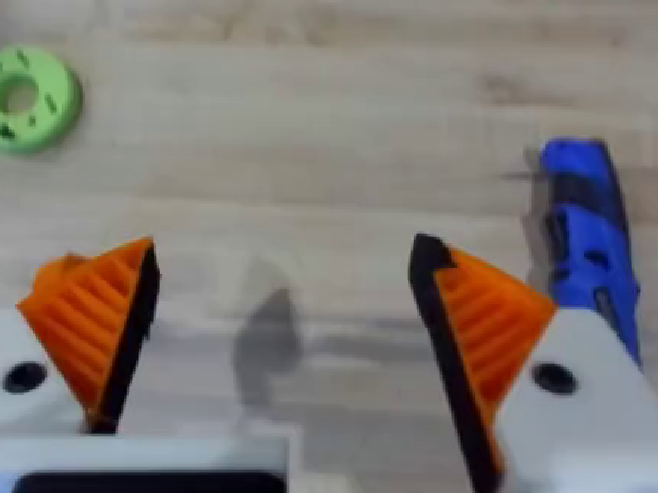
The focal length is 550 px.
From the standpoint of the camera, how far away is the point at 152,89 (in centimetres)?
43.1

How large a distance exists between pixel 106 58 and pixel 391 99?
234mm

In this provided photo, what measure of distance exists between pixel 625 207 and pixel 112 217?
1.254 ft

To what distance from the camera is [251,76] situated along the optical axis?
437mm

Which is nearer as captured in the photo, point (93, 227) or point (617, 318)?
point (617, 318)

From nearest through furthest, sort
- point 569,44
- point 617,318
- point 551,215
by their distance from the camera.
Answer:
point 617,318, point 551,215, point 569,44

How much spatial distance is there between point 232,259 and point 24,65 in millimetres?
226

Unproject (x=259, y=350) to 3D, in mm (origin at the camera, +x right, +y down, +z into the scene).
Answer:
(-50, 75, 397)

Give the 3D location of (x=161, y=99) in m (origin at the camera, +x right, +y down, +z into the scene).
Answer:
(-0.135, -0.119, 0.430)

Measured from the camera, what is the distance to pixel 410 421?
39.4cm

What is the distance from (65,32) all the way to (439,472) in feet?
1.465

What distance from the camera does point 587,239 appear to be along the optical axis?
384 mm

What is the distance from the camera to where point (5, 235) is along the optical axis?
0.405m

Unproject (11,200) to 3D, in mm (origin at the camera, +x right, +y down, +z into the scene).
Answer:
(-248, -36, 410)

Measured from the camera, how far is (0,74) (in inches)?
16.10

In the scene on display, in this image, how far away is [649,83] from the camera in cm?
44.7

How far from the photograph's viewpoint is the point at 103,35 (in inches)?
17.30

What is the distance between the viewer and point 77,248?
40.5 cm

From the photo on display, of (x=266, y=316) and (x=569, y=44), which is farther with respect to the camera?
(x=569, y=44)

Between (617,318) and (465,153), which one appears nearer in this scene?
(617,318)

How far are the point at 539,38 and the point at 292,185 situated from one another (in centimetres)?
22.9

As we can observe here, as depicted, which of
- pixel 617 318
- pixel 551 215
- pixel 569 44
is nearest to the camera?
pixel 617 318

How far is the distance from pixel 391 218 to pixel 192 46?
8.41 inches
